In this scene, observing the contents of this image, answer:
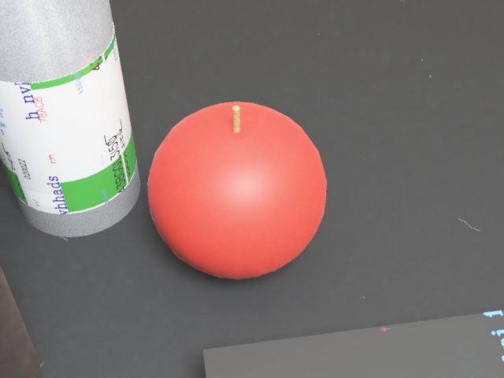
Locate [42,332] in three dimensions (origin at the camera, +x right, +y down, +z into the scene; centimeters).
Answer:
(-7.8, 5.3, 25.1)

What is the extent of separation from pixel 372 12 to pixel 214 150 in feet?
0.665

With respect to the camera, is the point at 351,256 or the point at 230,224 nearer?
the point at 230,224

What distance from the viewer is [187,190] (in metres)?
0.229

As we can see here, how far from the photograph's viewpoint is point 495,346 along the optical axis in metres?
0.219

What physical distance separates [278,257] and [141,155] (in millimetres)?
103

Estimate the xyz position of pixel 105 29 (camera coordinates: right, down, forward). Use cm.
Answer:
(-4.9, -5.4, 22.9)

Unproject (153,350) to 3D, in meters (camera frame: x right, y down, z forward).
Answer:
(-0.036, 0.059, 0.247)

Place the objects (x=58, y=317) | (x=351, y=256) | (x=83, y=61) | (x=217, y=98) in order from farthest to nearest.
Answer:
(x=217, y=98) → (x=351, y=256) → (x=58, y=317) → (x=83, y=61)

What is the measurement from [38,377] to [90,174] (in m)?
0.077

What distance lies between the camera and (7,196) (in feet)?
0.971

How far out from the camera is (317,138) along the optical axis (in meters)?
0.321

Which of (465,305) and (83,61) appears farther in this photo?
(465,305)

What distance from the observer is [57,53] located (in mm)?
216

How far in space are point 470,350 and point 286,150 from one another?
89 mm

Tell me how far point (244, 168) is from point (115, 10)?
20.6 centimetres

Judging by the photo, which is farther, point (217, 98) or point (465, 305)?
point (217, 98)

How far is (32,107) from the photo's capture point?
0.228m

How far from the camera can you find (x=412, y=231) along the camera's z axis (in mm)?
284

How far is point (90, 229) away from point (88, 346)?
0.172 feet

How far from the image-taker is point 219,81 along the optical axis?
13.76 inches

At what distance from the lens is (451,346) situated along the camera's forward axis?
219mm

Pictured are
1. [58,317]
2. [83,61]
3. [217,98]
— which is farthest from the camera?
[217,98]
